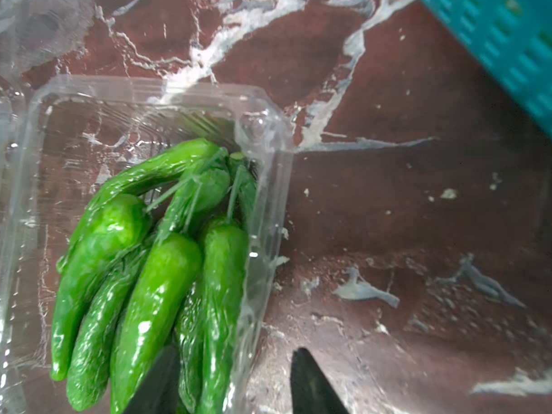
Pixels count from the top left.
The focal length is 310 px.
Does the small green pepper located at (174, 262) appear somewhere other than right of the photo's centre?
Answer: yes
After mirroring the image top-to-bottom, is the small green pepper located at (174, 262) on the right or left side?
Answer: left
